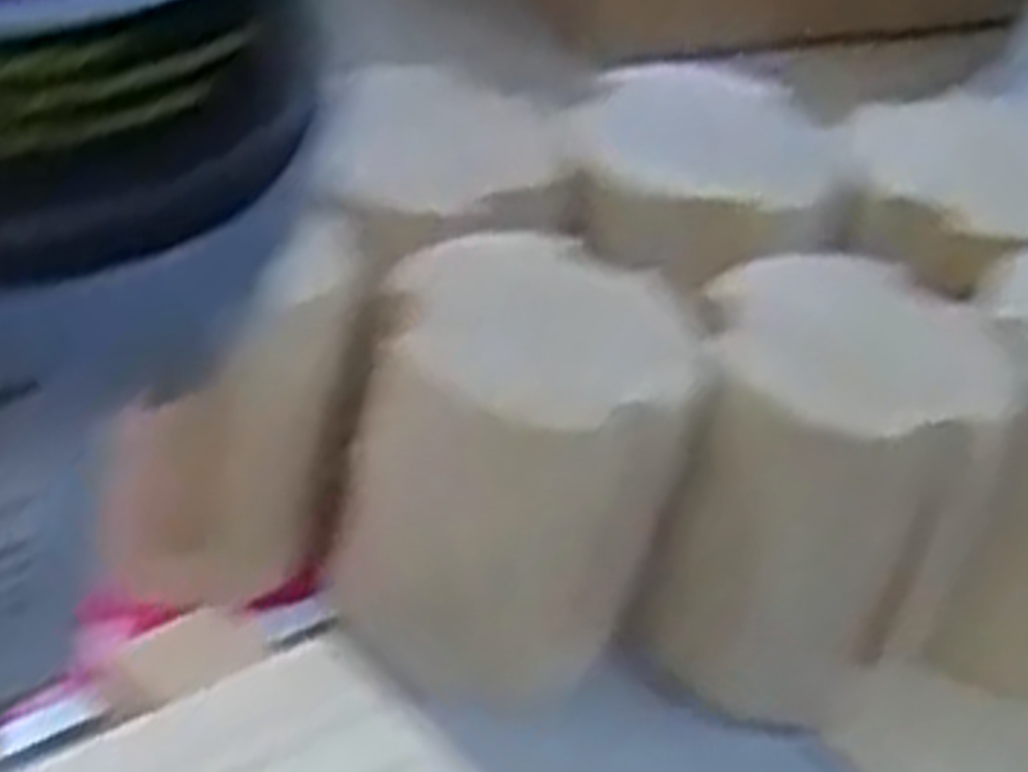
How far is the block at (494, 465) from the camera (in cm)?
55.9
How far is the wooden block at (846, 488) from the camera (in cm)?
56.1
